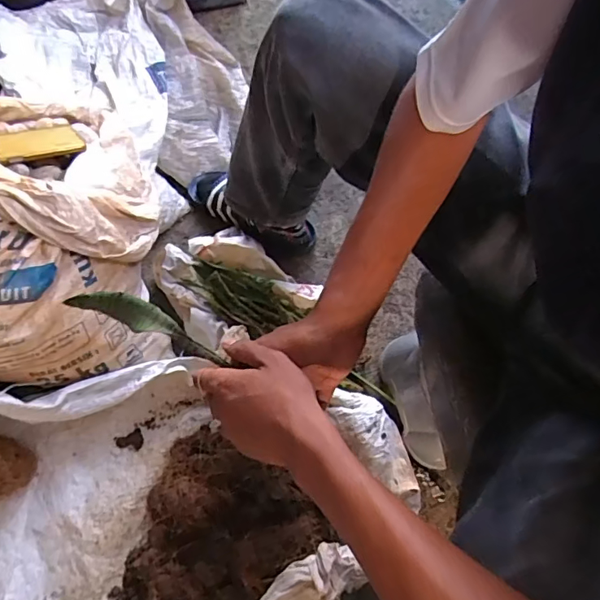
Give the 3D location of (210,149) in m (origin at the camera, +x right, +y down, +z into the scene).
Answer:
(-0.174, -0.293, 0.958)

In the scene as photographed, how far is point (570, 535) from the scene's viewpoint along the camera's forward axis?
0.349 m

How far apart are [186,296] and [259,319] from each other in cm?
12.4

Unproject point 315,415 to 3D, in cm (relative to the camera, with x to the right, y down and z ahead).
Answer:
(1.2, 8.4, 36.2)

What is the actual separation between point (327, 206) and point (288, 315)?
256 mm

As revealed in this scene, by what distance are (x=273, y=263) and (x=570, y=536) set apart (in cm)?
61.2

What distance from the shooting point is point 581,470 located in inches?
15.76

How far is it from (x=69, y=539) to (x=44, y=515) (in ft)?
0.192

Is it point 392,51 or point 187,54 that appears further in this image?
point 187,54

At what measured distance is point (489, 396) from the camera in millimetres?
556

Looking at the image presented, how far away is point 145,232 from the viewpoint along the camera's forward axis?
0.747 m

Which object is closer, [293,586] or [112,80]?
[293,586]

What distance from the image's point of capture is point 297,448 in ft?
1.144

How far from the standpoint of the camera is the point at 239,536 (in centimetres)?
66.5

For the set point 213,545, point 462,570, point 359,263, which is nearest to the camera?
point 462,570

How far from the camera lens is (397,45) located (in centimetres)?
44.0

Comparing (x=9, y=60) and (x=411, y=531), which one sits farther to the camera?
(x=9, y=60)

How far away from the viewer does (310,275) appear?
35.25 inches

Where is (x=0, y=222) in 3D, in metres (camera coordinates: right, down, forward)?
(-0.390, -0.101, 0.642)

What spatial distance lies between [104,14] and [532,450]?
1.047 metres

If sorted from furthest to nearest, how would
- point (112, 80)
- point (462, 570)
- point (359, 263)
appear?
1. point (112, 80)
2. point (359, 263)
3. point (462, 570)

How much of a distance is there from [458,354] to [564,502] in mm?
237

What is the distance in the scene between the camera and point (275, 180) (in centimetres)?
67.4
